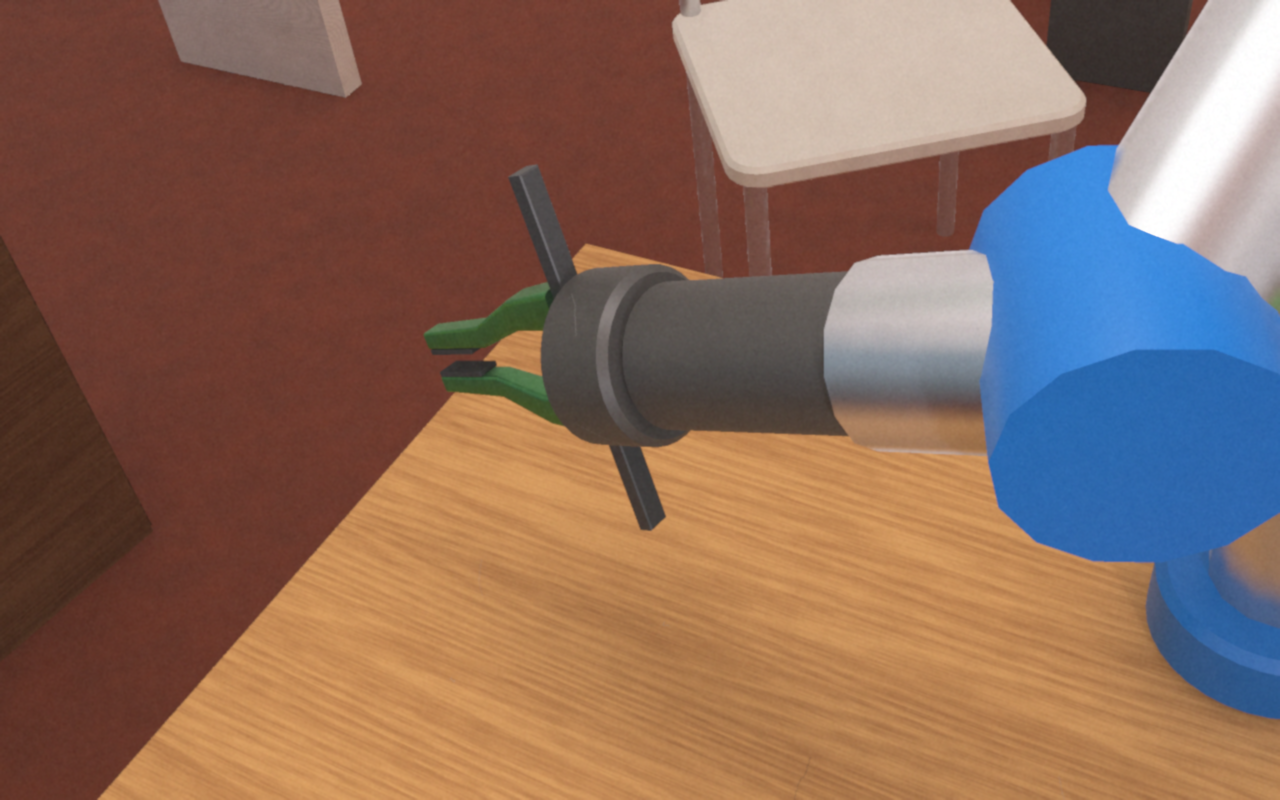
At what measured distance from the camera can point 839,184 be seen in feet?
7.75

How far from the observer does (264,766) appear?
572mm

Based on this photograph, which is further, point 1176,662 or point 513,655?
point 513,655

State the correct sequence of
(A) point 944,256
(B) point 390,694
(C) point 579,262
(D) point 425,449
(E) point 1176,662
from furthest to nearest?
(C) point 579,262
(D) point 425,449
(B) point 390,694
(E) point 1176,662
(A) point 944,256

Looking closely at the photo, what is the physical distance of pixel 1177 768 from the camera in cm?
52.7

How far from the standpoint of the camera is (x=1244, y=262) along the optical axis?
31.4 cm

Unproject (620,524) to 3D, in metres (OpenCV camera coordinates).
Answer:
(-0.009, 0.058, 0.647)

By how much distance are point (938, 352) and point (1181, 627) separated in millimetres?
256

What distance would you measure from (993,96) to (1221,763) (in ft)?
4.16

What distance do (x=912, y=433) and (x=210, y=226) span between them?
2291mm

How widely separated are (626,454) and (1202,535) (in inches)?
7.77

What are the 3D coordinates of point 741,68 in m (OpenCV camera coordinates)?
(0.130, -0.425, 1.782)

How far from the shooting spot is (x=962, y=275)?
349 mm

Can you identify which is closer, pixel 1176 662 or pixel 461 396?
pixel 1176 662

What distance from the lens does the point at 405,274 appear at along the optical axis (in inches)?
90.85

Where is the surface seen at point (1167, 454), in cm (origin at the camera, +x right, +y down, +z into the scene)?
(11.8, 1.2, 31.1)

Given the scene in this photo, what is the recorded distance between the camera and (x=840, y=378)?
14.34 inches

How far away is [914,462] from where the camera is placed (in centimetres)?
65.6

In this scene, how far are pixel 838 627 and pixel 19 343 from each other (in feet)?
4.45

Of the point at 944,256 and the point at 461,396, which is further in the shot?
the point at 461,396

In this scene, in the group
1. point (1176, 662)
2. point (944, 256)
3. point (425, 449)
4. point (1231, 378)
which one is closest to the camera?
point (1231, 378)

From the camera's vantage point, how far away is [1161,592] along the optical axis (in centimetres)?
54.9

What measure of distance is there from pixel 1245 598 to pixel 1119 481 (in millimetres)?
248
